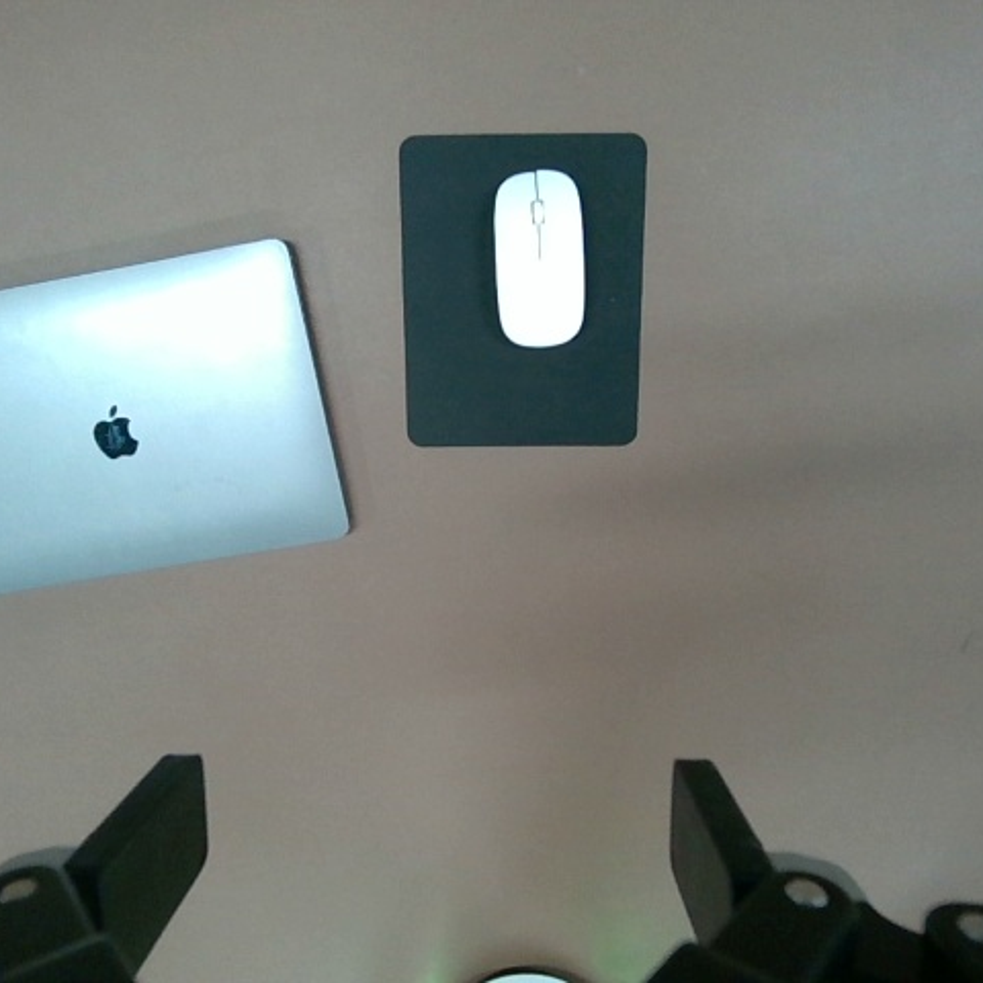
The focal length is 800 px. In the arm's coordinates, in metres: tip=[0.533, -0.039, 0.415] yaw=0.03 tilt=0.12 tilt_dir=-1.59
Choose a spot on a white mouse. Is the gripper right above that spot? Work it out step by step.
White mouse: at (537, 203)
Where the gripper would land: (477, 462)
Gap right in the image ≈ 0.042 m
Gap up in the image ≈ 0.175 m
Image right, in the arm's axes = (cos(yaw), sin(yaw)) = (cos(0.03), sin(0.03)) = (1.000, 0.030)
Image up, in the arm's axes = (-sin(yaw), cos(yaw)) = (-0.030, 1.000)
Move = gap right × image right + gap up × image up = 0.042 × (1.000, 0.030) + 0.175 × (-0.030, 1.000) = (0.037, 0.176) m
Goal = tip + move = (0.533, -0.039) + (0.037, 0.176) = (0.570, 0.137) m
Length of the move = √(0.037² + 0.176²) = 0.180 m
Lined up (within 0.02 m)? 0.180 ≥ 0.02, so no
